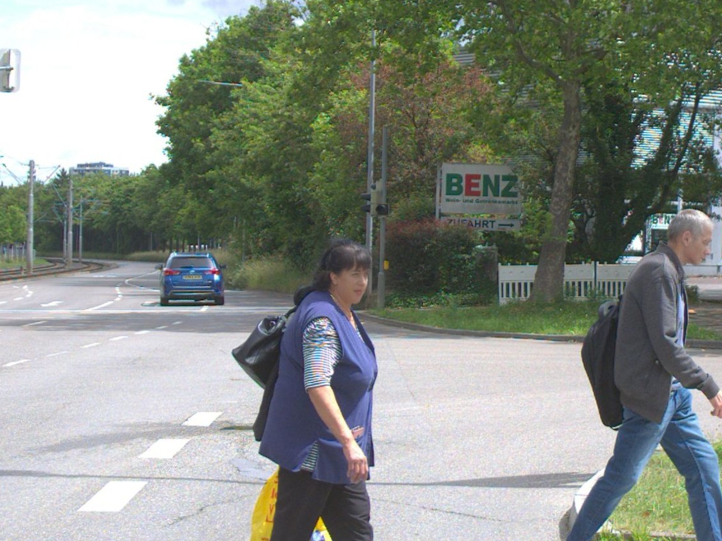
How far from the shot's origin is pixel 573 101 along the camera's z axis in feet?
178

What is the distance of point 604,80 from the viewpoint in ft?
166

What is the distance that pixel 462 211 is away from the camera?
55.3m

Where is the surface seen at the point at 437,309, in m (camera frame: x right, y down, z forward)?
(1.69, 0.86, 48.81)

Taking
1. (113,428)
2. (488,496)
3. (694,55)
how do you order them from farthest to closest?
(694,55) > (113,428) > (488,496)

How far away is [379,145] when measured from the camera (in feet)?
203

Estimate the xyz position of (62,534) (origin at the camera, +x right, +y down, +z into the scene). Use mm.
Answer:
(-1597, 1410, 11842)

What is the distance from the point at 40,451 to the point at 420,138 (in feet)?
144

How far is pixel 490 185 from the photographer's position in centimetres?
5524

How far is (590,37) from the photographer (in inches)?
1847

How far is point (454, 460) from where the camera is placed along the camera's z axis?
53.1 ft

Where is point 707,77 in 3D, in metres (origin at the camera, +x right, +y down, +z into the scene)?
(6.79, -3.76, 43.33)

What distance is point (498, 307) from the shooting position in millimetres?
47750

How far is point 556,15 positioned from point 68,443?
1168 inches

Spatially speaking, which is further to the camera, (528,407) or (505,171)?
(505,171)

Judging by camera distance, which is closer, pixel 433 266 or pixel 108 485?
pixel 108 485

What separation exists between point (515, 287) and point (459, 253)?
1.64 metres

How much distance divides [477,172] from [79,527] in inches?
1714

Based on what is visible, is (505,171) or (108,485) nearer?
(108,485)

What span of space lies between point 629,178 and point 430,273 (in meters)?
5.35

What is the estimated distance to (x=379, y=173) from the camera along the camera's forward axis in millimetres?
59690

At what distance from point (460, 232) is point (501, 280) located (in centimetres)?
152

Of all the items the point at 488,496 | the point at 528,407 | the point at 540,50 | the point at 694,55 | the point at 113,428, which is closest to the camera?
the point at 488,496
